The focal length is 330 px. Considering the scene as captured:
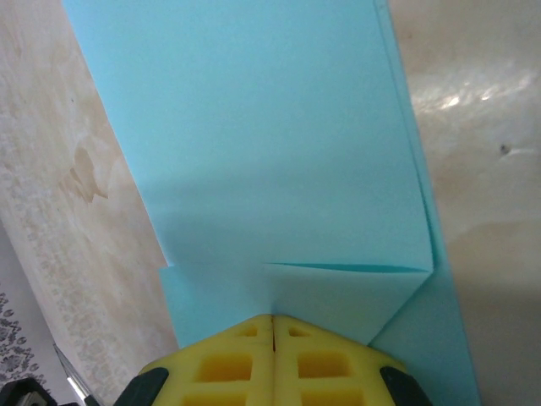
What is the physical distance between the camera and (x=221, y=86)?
0.251 ft

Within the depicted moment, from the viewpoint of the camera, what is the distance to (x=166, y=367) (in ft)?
0.212

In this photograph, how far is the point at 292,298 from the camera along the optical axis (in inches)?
3.34

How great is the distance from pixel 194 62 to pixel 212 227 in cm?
4.6

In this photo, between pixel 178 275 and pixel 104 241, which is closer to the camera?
pixel 178 275

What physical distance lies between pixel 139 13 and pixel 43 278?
1.464 ft

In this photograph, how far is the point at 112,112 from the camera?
12.1 cm

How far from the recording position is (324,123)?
2.42 inches

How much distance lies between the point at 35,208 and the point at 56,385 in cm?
53.5

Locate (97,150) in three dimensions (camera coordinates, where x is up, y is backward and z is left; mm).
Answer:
(24, -144, 75)

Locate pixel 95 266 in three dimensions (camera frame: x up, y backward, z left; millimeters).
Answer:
(-38, -213, 113)

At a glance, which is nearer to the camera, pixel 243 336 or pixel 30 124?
pixel 243 336

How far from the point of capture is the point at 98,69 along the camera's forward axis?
4.61 inches

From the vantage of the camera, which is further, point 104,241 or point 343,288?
point 104,241

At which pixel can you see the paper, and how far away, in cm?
(270, 127), 7.0 cm

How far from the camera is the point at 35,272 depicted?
1.509ft

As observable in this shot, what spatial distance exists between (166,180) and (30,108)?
0.490 feet

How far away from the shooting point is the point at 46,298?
0.465m
